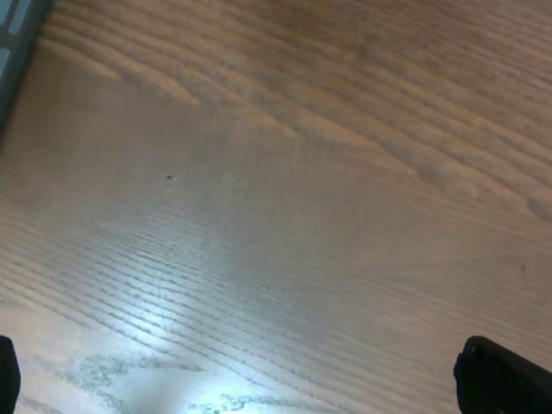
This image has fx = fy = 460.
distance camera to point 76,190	32cm
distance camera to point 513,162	33cm
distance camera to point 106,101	31cm
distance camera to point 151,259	33cm
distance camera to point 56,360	33cm
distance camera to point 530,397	8cm
